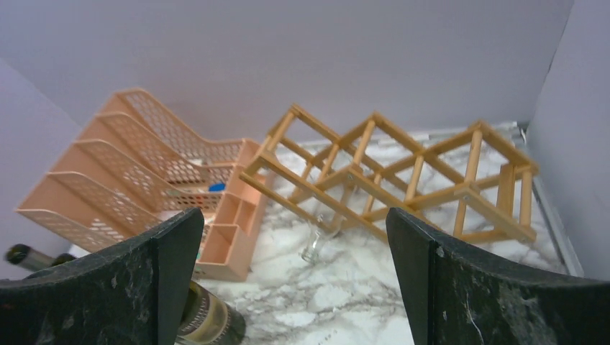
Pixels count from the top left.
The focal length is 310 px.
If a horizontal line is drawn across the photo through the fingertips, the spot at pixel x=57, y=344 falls below it.
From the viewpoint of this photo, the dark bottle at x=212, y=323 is 47.3 cm away.
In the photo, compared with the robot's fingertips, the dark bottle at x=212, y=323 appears lower.
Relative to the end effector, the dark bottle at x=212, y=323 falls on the left.
